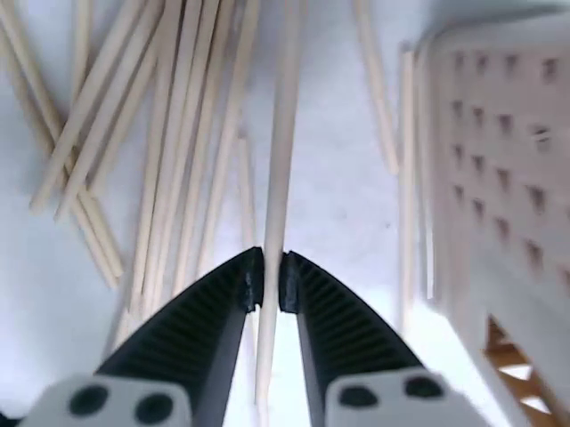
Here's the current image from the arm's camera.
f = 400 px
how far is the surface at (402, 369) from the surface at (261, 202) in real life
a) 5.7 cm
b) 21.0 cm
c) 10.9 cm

c

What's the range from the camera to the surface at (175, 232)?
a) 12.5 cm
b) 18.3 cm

b

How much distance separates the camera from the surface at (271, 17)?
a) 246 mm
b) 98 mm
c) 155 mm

c

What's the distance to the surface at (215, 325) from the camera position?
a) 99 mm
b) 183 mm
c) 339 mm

a

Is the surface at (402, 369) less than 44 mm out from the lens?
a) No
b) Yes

a

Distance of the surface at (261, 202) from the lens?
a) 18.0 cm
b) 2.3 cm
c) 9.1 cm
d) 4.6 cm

a

